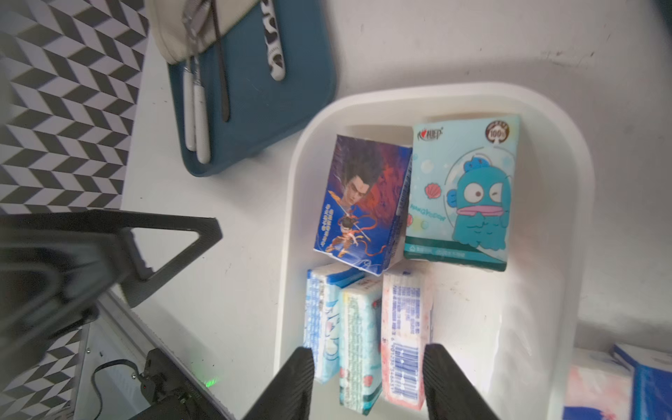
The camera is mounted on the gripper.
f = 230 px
Which one is closer to the fingertips here, the white storage box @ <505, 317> or the blue cartoon packet @ <463, 151>?
A) the blue cartoon packet
B) the white storage box
Answer: A)
How far away does the teal plastic-wrapped tissue packet @ <362, 295> sit from the point where this was shot?
A) 26.7 centimeters
B) 8.2 centimeters
C) 14.8 centimeters
Answer: C)
Determine the left-right offset of the teal plastic-wrapped tissue packet @ <362, 295> from the fingertips. I need it in cm.
Answer: right: 0.6 centimeters
